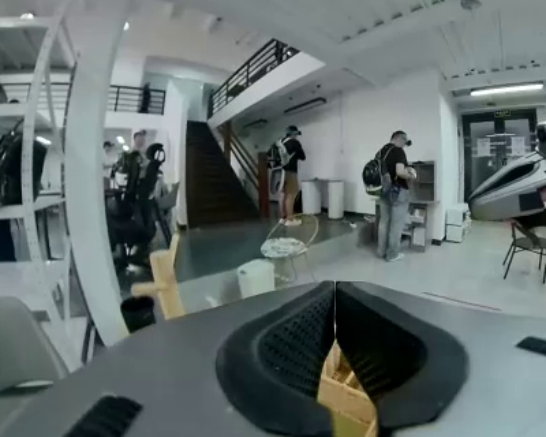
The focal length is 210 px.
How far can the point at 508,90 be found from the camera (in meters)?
1.385

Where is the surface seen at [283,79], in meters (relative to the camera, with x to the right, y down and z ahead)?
(0.064, -2.313, 3.025)

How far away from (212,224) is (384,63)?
392.5 cm

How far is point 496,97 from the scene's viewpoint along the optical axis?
2.114 meters

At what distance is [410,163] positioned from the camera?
268.3cm

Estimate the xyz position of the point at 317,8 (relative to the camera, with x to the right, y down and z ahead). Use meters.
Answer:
(0.311, -2.155, 1.450)

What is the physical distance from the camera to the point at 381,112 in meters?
2.884

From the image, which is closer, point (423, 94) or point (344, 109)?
point (423, 94)

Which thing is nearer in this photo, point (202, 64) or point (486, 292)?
point (486, 292)

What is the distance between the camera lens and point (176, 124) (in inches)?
125.56

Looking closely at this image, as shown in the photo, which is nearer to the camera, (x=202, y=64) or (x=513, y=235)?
(x=513, y=235)

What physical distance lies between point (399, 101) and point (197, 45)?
21.364 feet

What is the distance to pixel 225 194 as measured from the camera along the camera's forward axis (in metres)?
4.334

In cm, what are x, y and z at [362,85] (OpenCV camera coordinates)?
(155.7, -246.8, 304.8)

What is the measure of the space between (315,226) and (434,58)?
328.0 cm

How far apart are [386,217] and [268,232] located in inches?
66.36

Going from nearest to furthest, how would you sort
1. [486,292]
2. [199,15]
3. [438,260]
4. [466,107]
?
[486,292] < [438,260] < [466,107] < [199,15]

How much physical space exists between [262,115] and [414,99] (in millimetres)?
3829

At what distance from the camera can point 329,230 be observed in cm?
310.6

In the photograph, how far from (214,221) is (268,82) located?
2724mm

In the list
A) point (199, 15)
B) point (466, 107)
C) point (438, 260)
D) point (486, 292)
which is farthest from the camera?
point (199, 15)

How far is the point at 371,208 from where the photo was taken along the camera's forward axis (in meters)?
3.472

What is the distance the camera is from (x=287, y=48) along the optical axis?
10.492 feet
